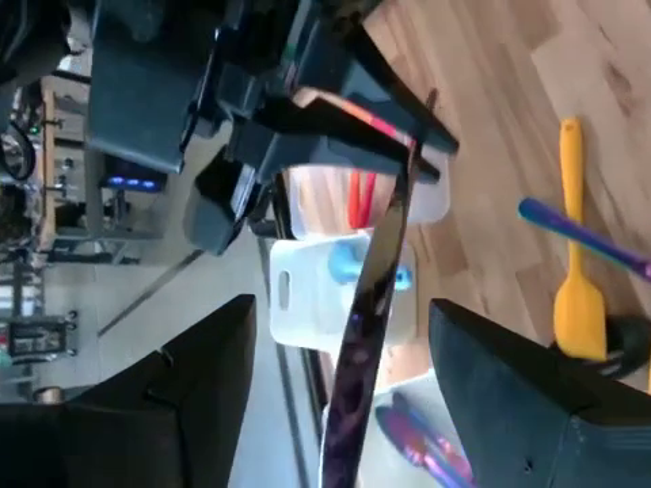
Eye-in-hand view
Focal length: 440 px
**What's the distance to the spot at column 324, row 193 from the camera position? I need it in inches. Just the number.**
25.9

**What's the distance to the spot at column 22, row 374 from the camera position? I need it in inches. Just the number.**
167.7

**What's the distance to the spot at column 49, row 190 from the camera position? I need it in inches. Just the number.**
128.7

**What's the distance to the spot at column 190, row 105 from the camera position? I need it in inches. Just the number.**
5.7

